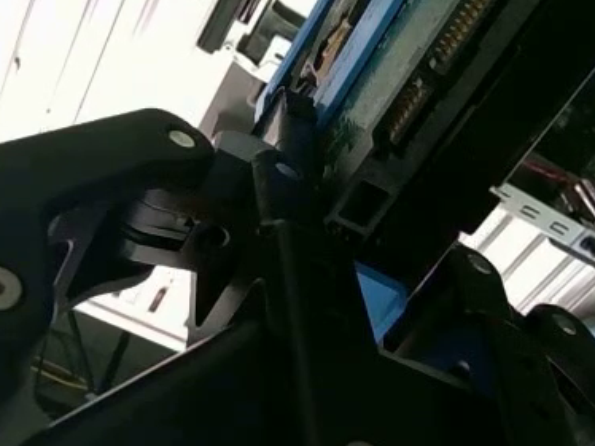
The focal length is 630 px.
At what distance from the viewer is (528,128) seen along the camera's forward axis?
0.370 feet

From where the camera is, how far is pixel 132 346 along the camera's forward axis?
5.630 ft

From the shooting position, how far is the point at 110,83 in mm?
520

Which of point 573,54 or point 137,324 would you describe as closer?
point 573,54

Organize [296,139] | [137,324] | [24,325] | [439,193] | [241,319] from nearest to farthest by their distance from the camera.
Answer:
1. [24,325]
2. [241,319]
3. [439,193]
4. [296,139]
5. [137,324]

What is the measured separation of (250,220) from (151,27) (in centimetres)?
42.1

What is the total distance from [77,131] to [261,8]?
9.16 inches

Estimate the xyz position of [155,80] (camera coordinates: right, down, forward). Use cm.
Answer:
(-11.7, -11.7, 51.5)

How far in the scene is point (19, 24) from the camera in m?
0.494

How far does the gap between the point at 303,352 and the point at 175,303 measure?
1.954 feet

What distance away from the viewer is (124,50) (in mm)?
501

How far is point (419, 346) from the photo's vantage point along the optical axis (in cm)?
12.0

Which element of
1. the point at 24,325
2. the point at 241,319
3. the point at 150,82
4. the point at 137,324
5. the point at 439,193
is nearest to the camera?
the point at 24,325

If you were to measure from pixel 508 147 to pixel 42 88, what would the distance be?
0.491 meters

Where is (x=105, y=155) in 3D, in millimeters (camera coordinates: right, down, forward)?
(-29, -10, 97)

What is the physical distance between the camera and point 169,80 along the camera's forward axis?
20.26 inches

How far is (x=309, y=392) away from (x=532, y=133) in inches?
2.71

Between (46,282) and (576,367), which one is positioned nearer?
(46,282)

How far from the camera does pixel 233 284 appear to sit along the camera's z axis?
0.103 meters

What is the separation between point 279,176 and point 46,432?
0.210 ft

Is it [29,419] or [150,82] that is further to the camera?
[150,82]

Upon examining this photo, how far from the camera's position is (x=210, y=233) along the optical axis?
0.113 m

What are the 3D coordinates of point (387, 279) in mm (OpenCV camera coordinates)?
(18, 11, 127)
